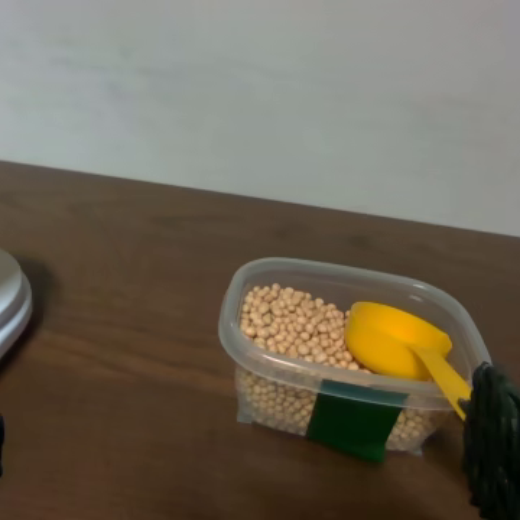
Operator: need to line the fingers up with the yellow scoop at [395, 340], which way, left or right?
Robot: right
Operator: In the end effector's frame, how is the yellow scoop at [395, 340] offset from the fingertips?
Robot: right by 9.9 centimetres, then down by 8.6 centimetres, then forward by 15.8 centimetres
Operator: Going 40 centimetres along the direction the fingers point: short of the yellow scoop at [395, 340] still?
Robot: no
